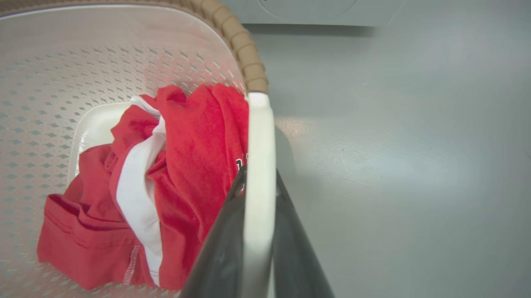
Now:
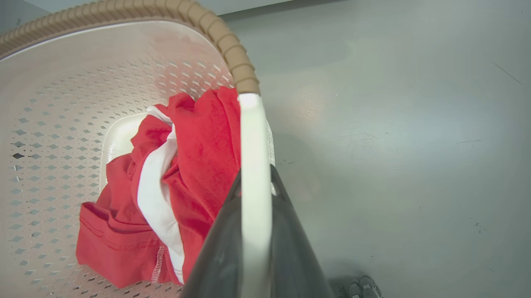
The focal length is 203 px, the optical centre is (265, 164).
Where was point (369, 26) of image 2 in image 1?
[379, 19]
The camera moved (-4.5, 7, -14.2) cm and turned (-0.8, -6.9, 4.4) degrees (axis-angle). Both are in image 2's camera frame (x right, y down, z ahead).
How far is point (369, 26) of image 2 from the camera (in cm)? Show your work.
Match in image 1: (379, 19)
Lens distortion: small
Corrected for the turn = (379, 19) rotated by (0.8, 6.9, -4.4) degrees = (402, -7)
Shift in x = 402 − 369 = 33 px
Pixels from centre = 402 − 265 = 137 px
Depth = (focal length × move right − pixels from centre × move ahead) ÷ shift = (203 × (-4.5) − 137 × (-14.2)) ÷ 33 = (-913.5 − (-1945.4)) ÷ 33 = 1031.9 ÷ 33 = 31.3 cm
